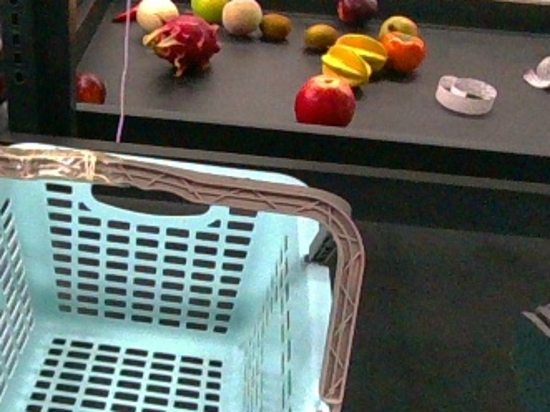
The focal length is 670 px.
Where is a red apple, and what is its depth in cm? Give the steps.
Position in the image: (324, 102)
Opposite edges: (296, 100), (354, 100)
Size in pixels = 354 − 296 = 58 px
True size ≈ 9.4 cm
Depth = focal length × true size ÷ size in pixels = 670 × 9.4 ÷ 58 = 108.6 cm
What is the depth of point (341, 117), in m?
1.084
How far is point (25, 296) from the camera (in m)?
0.651
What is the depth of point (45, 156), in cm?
36.7
